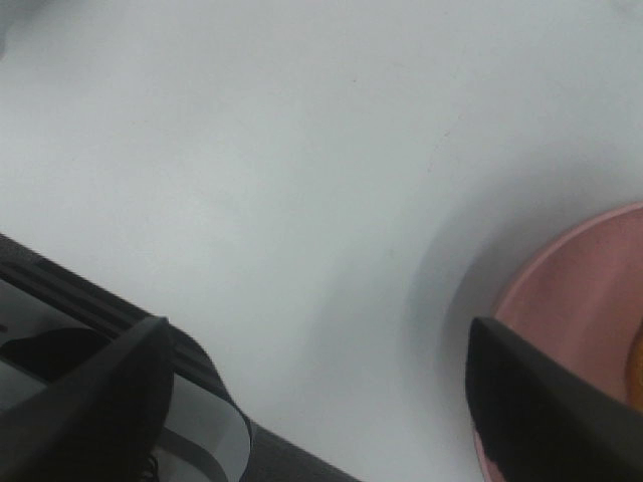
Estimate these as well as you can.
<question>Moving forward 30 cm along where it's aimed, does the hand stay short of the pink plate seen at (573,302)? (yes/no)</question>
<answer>no</answer>
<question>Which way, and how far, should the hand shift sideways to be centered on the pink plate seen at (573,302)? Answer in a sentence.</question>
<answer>Laterally, the pink plate seen at (573,302) lies away from the gripper tips by 13 cm right.</answer>
